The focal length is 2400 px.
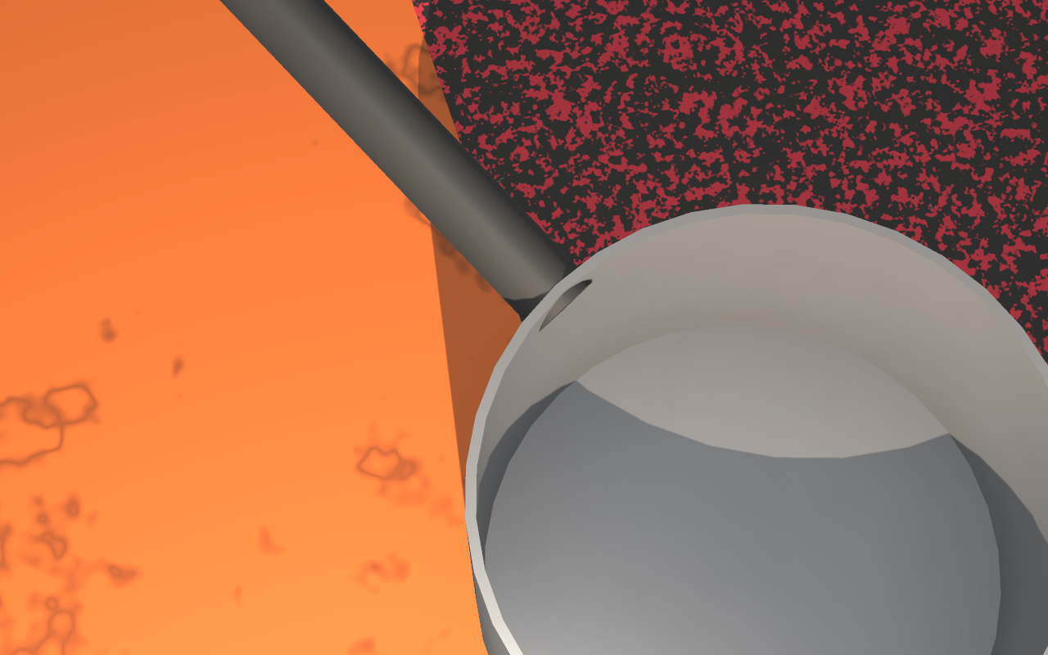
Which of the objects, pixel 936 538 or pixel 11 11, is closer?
pixel 936 538

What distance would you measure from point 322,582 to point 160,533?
0.052 meters

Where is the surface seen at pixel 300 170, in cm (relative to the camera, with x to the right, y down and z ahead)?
(-7.3, -5.1, 78.1)

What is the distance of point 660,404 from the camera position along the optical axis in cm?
75.4

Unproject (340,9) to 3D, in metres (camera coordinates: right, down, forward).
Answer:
(-0.061, -0.106, 0.800)

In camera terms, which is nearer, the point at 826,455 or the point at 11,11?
the point at 826,455

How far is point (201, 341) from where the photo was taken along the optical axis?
0.762 meters

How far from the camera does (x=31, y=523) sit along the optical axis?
0.742 meters

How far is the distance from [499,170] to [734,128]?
0.259 ft

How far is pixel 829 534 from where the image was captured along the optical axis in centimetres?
74.1

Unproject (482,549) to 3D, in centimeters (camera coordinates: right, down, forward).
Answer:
(-1.2, 6.6, 70.9)

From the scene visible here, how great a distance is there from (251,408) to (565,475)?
10.1 cm

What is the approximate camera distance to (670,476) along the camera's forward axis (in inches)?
29.39

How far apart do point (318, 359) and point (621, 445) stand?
0.329ft

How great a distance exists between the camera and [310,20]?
67.3cm

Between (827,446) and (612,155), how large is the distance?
12.0 centimetres

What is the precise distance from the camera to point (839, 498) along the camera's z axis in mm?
745

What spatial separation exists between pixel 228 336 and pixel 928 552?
230 mm

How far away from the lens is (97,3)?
799 mm

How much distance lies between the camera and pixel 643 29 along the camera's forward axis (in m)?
0.799
